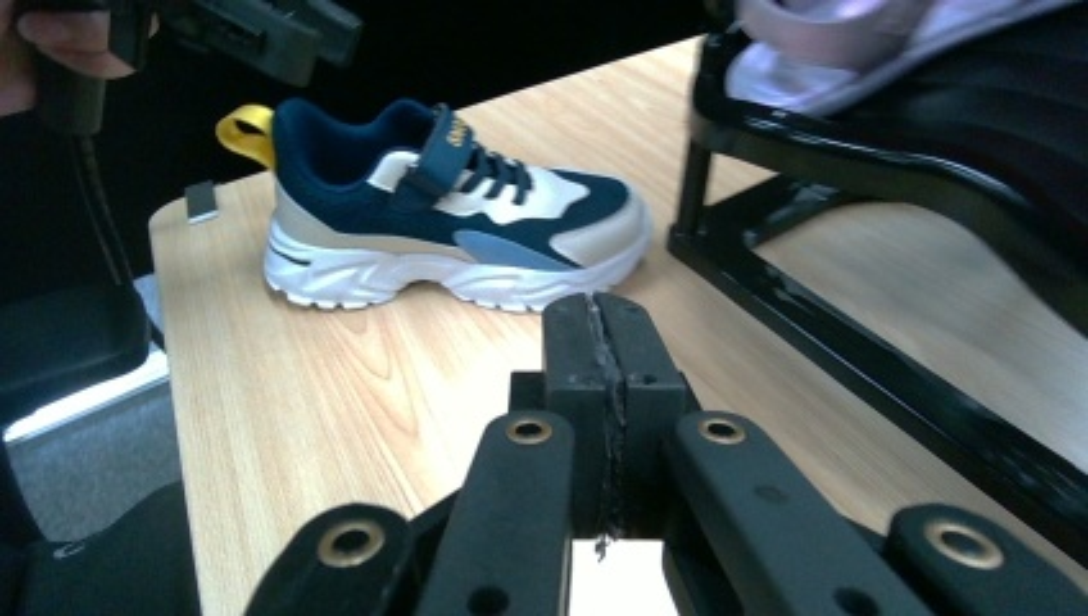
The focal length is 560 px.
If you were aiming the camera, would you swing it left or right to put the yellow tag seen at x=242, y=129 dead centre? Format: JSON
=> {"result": "left"}
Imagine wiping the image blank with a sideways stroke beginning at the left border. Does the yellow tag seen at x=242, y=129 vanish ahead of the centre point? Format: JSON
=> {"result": "yes"}
